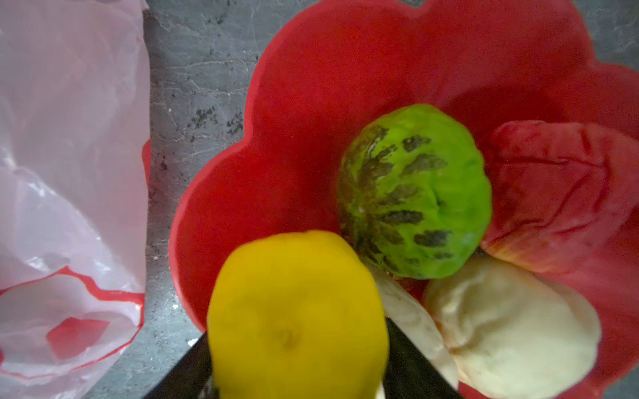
**Question:** Let me know the depth of the surface at column 323, row 33. Use inches.
**Answer:** 3.7

**Question:** Can you tell if the surface at column 183, row 26 is closer to the camera than the surface at column 563, row 202? (Y/N)
**Answer:** N

**Question:** What is the true 3D distance from the surface at column 553, row 358 to the surface at column 505, row 132? Use inches.
**Answer:** 3.9

**Question:** how much further back is the surface at column 505, row 132 compared to the surface at column 455, row 201
Use inches.
**Answer:** 1.2

**Question:** Need depth of the surface at column 183, row 125 from the camera. Use inches.
**Answer:** 5.5

**Question:** Along the viewing direction, how far away is the surface at column 553, row 358? Use inches.
**Answer:** 3.9

